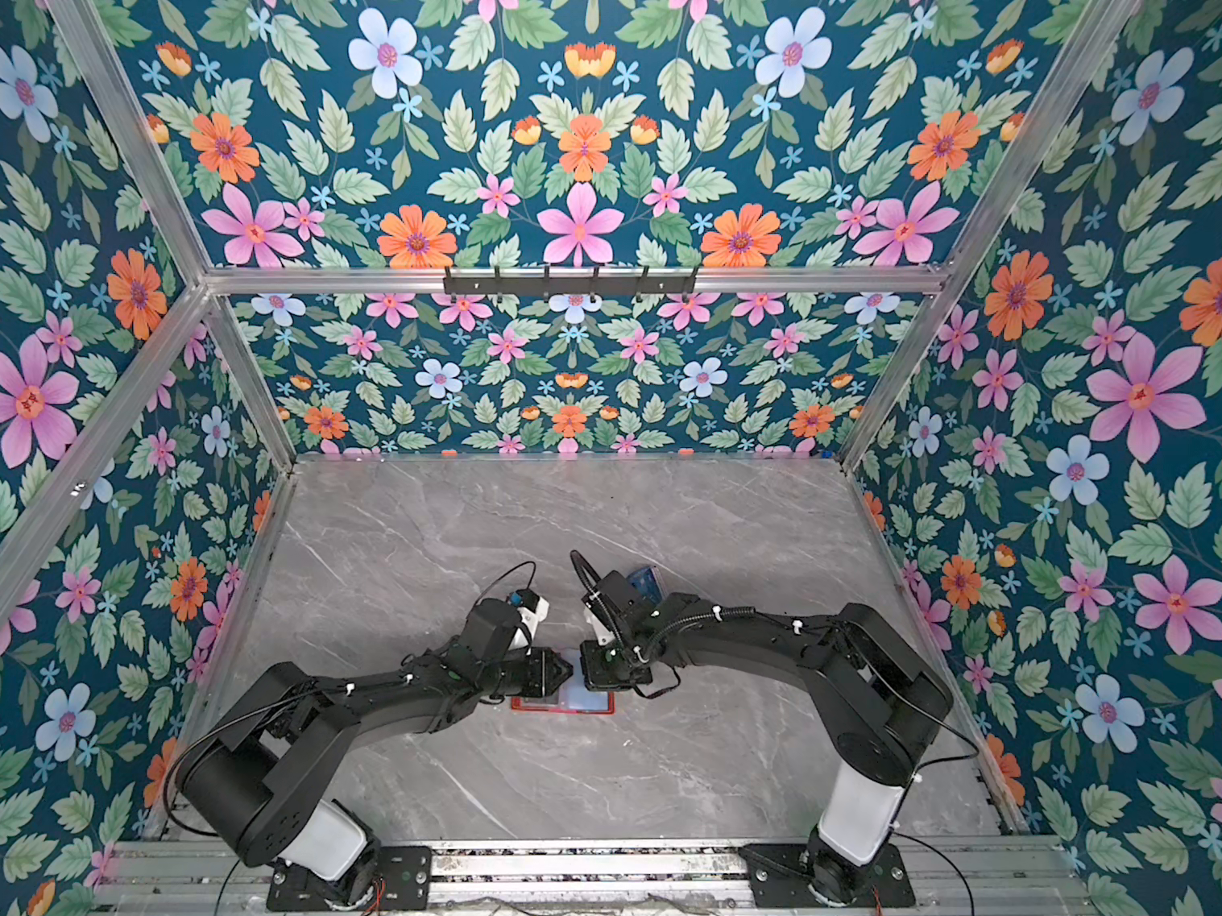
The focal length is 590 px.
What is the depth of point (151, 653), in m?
0.88
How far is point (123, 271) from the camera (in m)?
0.80
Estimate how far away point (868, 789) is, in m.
0.55
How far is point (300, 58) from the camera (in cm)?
73.1
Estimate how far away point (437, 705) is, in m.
0.64
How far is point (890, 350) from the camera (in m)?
1.06
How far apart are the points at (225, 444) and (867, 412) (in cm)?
122.1
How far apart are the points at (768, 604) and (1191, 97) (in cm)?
77.3
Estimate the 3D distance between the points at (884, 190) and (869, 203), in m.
0.02
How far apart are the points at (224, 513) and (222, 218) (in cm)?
48.6
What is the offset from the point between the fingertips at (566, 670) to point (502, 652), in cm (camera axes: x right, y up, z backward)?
-8.7, 6.4, 15.2
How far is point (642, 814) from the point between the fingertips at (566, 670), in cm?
21.7
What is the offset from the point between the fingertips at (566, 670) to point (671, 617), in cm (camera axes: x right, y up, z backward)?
11.1, 11.7, 20.6
